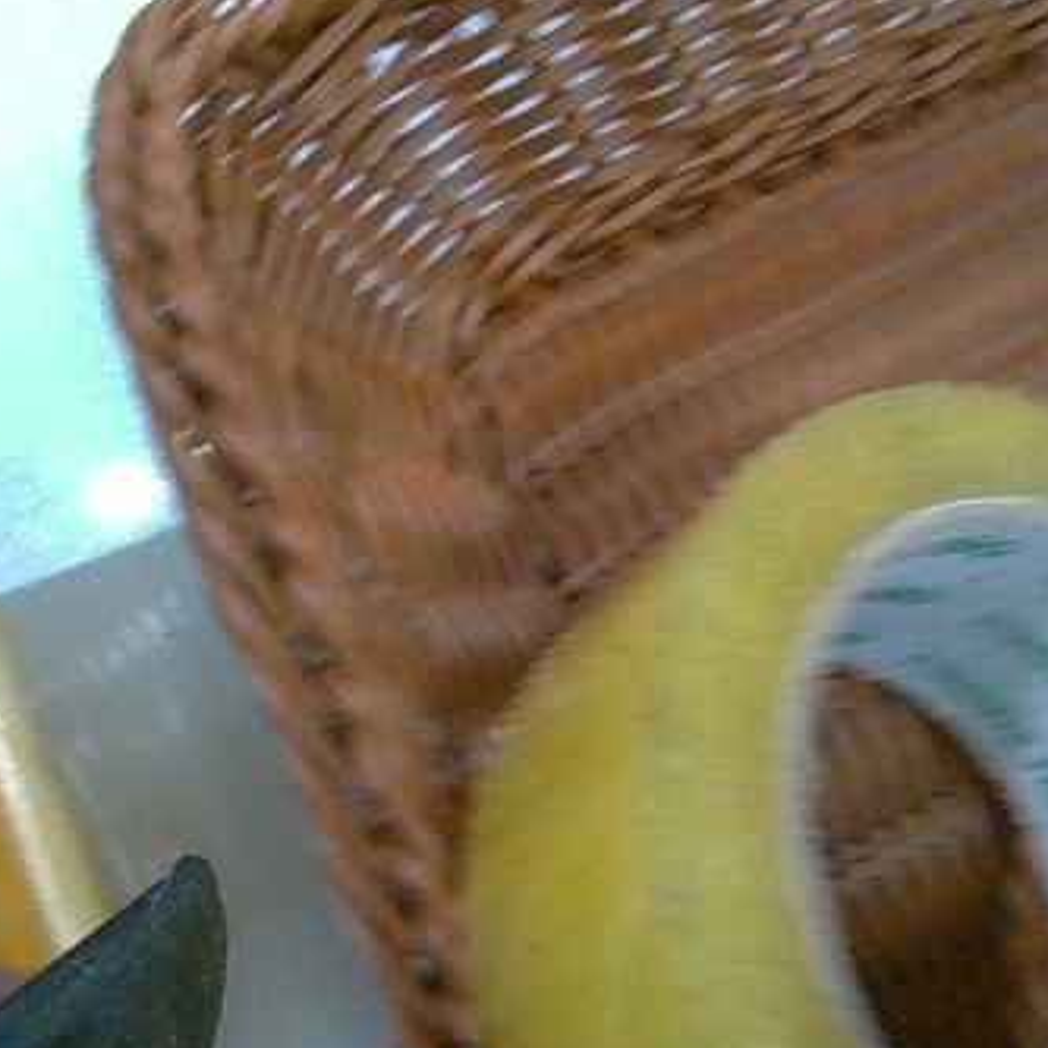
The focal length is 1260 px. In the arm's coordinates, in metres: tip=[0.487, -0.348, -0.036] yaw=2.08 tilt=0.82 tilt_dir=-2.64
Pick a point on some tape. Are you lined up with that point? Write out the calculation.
Tape: at (653, 961)
Going straight down, the gripper lands at: (683, 936)
Error right in the image ≈ -0.004 m
Error up in the image ≈ -0.003 m
Image right, in the arm's axes = (cos(yaw), sin(yaw)) = (cos(2.08), sin(2.08)) = (-0.487, 0.873)
Image up, in the arm's axes = (-sin(yaw), cos(yaw)) = (-0.873, -0.487)
Move = error right × image right + error up × image up = -0.004 × (-0.487, 0.873) + (-0.003) × (-0.873, -0.487) = (0.005, -0.002) m
Target = tip + move = (0.487, -0.348) + (0.005, -0.002) = (0.492, -0.350) m
Length of the move = √(0.005² + (-0.002)²) = 0.005 m
Lined up (within 0.02 m)? 0.005 < 0.02, so yes
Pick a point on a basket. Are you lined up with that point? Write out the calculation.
Basket: at (385, 284)
Going straight down, the gripper lands at: (683, 936)
Error right in the image ≈ -0.046 m
Error up in the image ≈ 0.113 m
Image right, in the arm's axes = (cos(yaw), sin(yaw)) = (cos(2.08), sin(2.08)) = (-0.487, 0.873)
Image up, in the arm's axes = (-sin(yaw), cos(yaw)) = (-0.873, -0.487)
Move = error right × image right + error up × image up = -0.046 × (-0.487, 0.873) + 0.113 × (-0.873, -0.487) = (-0.076, -0.095) m
Target = tip + move = (0.487, -0.348) + (-0.076, -0.095) = (0.411, -0.443) m
Length of the move = √((-0.076)² + (-0.095)²) = 0.122 m
Lined up (within 0.02 m)? 0.122 ≥ 0.02, so no
